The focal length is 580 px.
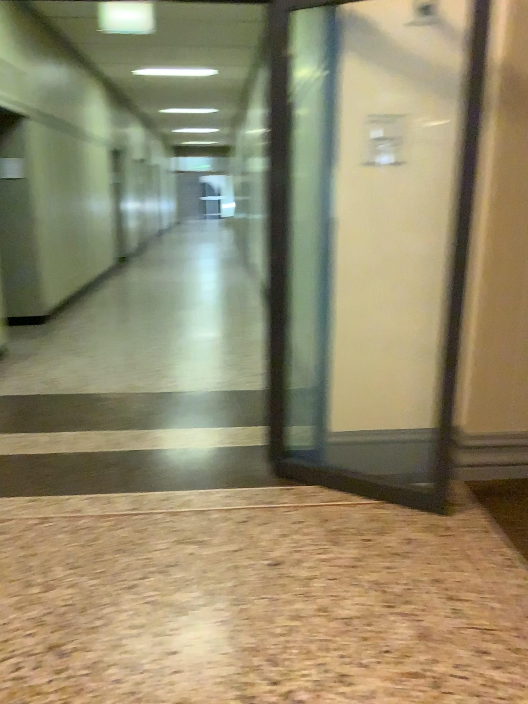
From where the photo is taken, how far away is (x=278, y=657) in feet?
6.21

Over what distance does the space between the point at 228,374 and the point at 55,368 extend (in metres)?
1.49

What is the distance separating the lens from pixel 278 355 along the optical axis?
294cm

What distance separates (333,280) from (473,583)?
1.49 metres

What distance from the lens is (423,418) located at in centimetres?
313

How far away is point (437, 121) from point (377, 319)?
98 centimetres

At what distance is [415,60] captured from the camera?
2711 millimetres

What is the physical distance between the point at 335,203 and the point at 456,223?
23.3 inches

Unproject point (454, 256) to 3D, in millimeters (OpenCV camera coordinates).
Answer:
(910, -422, 2787)

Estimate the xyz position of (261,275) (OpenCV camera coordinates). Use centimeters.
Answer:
(-1, -35, 292)

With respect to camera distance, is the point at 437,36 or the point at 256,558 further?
the point at 437,36

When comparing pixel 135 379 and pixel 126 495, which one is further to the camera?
pixel 135 379

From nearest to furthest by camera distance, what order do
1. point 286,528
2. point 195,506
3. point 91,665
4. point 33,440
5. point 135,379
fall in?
point 91,665 → point 286,528 → point 195,506 → point 33,440 → point 135,379

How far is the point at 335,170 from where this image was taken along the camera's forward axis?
9.19ft

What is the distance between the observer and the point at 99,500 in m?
2.84

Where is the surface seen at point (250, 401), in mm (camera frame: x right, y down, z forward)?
(-90, 407, 4152)

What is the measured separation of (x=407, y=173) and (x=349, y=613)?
6.49 feet

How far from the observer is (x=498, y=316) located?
2969mm

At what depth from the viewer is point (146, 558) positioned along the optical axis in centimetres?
239

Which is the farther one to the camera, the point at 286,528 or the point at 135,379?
the point at 135,379

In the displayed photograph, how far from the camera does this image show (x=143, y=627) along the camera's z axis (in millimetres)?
2021

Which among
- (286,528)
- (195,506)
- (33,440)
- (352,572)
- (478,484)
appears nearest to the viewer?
(352,572)

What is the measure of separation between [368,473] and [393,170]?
1.56 m
